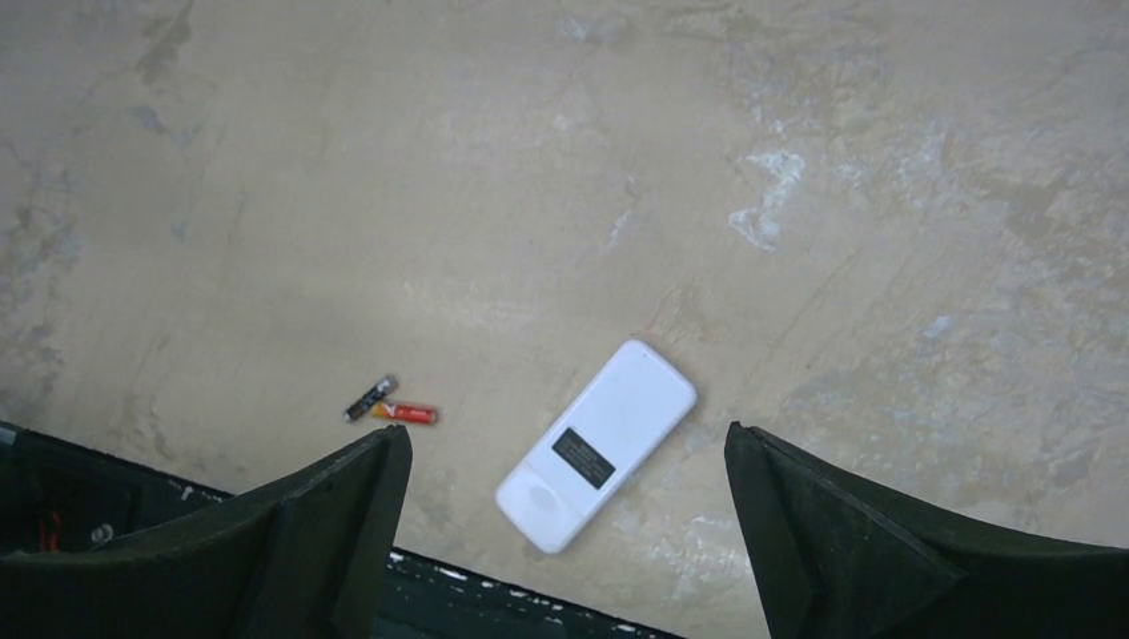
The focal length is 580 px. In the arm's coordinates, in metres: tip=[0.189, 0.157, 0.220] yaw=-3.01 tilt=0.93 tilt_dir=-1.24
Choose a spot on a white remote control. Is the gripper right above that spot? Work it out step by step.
White remote control: at (637, 400)
Spot straight below the gripper: (654, 403)
Offset right in the picture ~ -0.010 m
Offset up in the picture ~ 0.001 m
Picture right, in the arm's axes = (cos(yaw), sin(yaw)) = (cos(-3.01), sin(-3.01)) = (-0.991, -0.131)
Picture up, in the arm's axes = (-sin(yaw), cos(yaw)) = (0.131, -0.991)
Move = offset right * picture right + offset up * picture up = -0.010 * (-0.991, -0.131) + 0.001 * (0.131, -0.991) = (0.010, 0.000) m
Target = tip + move = (0.189, 0.157) + (0.010, 0.000) = (0.199, 0.157) m
Length of the move = sqrt(0.010**2 + 0.000**2) = 0.010 m
Lined up (within 0.02 m)? 0.010 < 0.02, so yes
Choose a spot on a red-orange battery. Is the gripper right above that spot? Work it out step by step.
Red-orange battery: at (397, 412)
Spot straight below the gripper: (654, 403)
Offset right in the picture ~ -0.167 m
Offset up in the picture ~ -0.008 m
Picture right, in the arm's axes = (cos(yaw), sin(yaw)) = (cos(-3.01), sin(-3.01)) = (-0.991, -0.131)
Picture up, in the arm's axes = (-sin(yaw), cos(yaw)) = (0.131, -0.991)
Move = offset right * picture right + offset up * picture up = -0.167 * (-0.991, -0.131) + (-0.008) * (0.131, -0.991) = (0.164, 0.030) m
Target = tip + move = (0.189, 0.157) + (0.164, 0.030) = (0.353, 0.187) m
Length of the move = sqrt(0.164**2 + 0.030**2) = 0.167 m
Lined up (within 0.02 m)? 0.167 >= 0.02, so no
